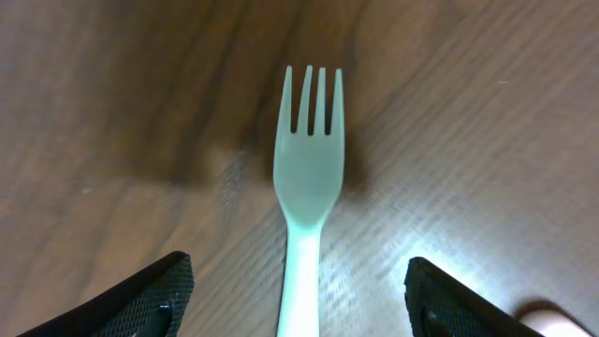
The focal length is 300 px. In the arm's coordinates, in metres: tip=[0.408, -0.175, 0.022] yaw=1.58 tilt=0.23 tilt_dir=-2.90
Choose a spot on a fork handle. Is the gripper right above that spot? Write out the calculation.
Fork handle: pixel (298, 317)
Going straight down, the gripper lands at: (300, 238)
Offset right in the image ≈ 0.000 m
Offset up in the image ≈ -0.038 m
Image right, in the arm's axes = (cos(yaw), sin(yaw)) = (cos(1.58), sin(1.58)) = (-0.009, 1.000)
Image up, in the arm's axes = (-sin(yaw), cos(yaw)) = (-1.000, -0.009)
Move = offset right · image right + offset up · image up = 0.000 · (-0.009, 1.000) + (-0.038) · (-1.000, -0.009) = (0.038, 0.000) m
Goal = tip + move = (0.408, -0.175) + (0.038, 0.000) = (0.446, -0.175) m
Length of the move = √(0.038² + 0.000²) = 0.038 m
Lined up (within 0.02 m)? 0.038 ≥ 0.02, so no
